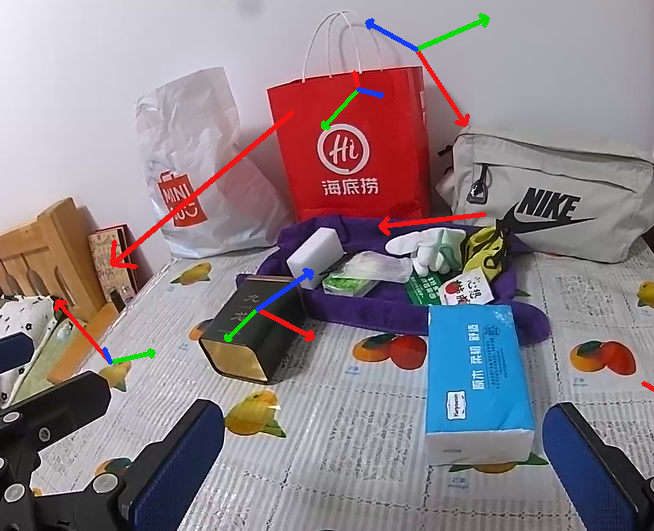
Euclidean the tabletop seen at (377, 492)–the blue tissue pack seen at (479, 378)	5.1 inches.
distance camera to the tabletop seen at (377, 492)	10.7 inches.
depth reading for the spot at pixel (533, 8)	18.4 inches.
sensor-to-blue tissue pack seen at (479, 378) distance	11.1 inches.
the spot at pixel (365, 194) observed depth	23.9 inches.
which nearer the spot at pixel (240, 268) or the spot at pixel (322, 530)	The spot at pixel (322, 530).
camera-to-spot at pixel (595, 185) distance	17.4 inches.
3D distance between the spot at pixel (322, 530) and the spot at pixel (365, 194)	19.3 inches.
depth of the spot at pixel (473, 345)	12.4 inches.
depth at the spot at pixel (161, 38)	25.7 inches.
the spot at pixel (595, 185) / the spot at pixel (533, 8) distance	13.3 inches.
